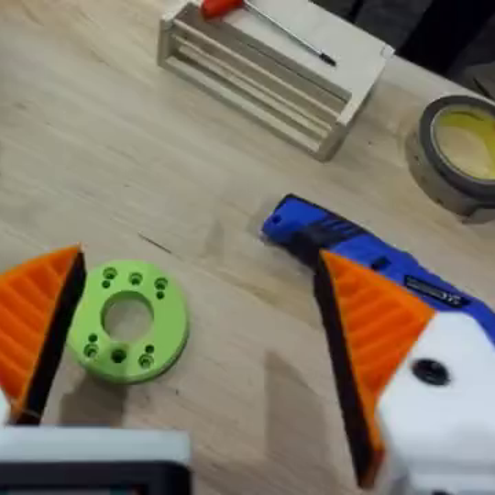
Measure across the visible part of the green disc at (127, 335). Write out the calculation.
Physical span: about 8.6 cm
Edge pixels: (111, 379), (153, 266)
Span in pixels = sqrt((153 - 111)^2 + (379 - 266)^2) = 121 px
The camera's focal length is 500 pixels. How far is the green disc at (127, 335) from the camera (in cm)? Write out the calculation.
Depth = focal length * physical span / span in pixels = 500 * 8.6 / 121 = 35.5 cm
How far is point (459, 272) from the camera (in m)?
0.424
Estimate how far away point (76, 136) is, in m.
0.434
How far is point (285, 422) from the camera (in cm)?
35.7
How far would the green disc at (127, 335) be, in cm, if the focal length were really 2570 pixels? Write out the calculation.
Depth = focal length * physical span / span in pixels = 2570 * 8.6 / 121 = 182.7 cm
